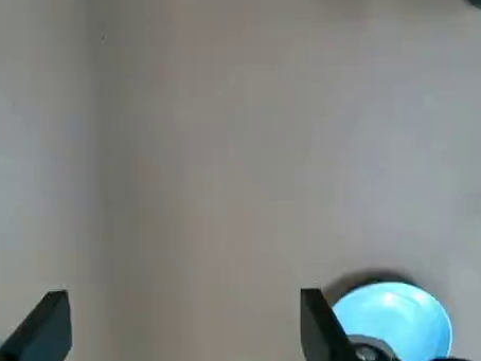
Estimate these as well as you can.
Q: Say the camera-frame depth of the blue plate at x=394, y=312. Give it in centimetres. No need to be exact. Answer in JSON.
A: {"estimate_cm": 61}
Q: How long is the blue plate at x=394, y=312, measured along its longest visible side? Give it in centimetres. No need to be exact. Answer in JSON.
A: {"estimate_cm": 17}
